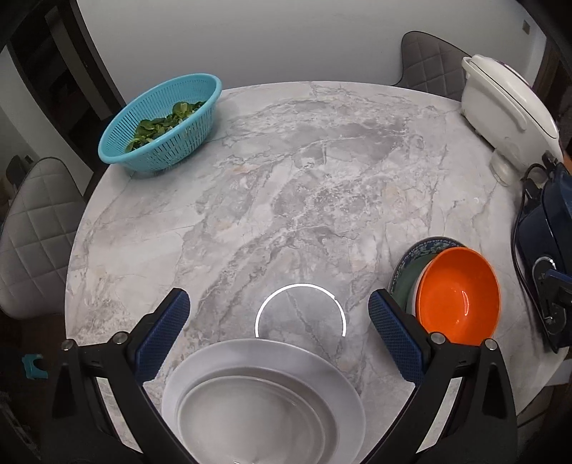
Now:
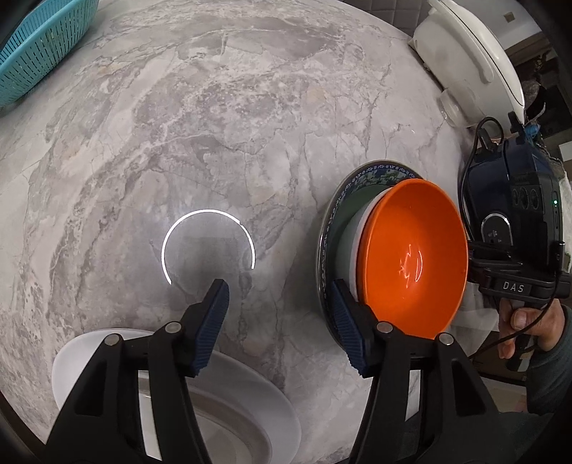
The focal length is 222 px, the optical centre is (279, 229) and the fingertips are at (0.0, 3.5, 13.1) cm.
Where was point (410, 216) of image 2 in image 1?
[454, 273]
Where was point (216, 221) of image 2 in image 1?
[330, 281]
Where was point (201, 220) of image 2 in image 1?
[321, 280]
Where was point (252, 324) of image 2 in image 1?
[346, 348]
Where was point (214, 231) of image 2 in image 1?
[328, 287]
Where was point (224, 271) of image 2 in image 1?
[333, 311]
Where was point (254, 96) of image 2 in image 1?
[351, 197]
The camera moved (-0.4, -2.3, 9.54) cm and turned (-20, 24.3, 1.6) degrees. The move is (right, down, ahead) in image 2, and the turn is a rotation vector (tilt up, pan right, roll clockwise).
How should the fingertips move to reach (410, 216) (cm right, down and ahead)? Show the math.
Match in image 1: (454, 273)
Lens distortion: too large to triangulate
Depth ≈ 14.6 cm
Right of the camera ≈ 9.9 cm
Down from the camera ≈ -0.9 cm
From the fingertips = (right, down, depth) - fingertips = (9.9, -0.9, 14.6) - (0.0, 3.5, 13.1) = (9.9, -4.4, 1.5) cm
Between the fingers? no
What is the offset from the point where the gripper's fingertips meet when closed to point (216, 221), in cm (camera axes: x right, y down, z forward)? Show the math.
Match in image 1: (330, 281)
Lens distortion: too large to triangulate
Depth ≈ 14.9 cm
Right of the camera ≈ -4.4 cm
Down from the camera ≈ -0.5 cm
From the fingertips = (right, down, depth) - fingertips = (-4.4, -0.5, 14.9) - (0.0, 3.5, 13.1) = (-4.4, -4.0, 1.8) cm
Between the fingers? no
